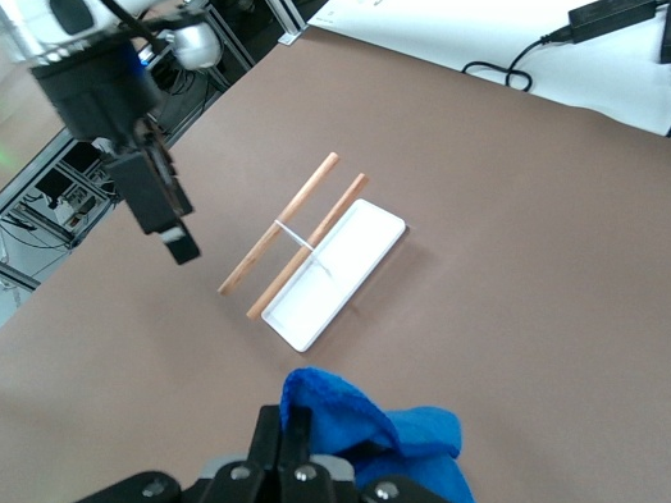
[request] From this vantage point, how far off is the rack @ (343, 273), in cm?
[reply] 71.2 centimetres.
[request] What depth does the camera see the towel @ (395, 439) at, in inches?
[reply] 6.3 inches.
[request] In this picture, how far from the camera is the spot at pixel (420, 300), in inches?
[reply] 25.6 inches.
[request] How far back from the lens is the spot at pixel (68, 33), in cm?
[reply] 33.3 centimetres.
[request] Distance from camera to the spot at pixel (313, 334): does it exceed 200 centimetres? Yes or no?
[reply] No.
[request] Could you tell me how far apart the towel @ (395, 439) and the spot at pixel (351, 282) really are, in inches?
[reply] 21.3 inches.
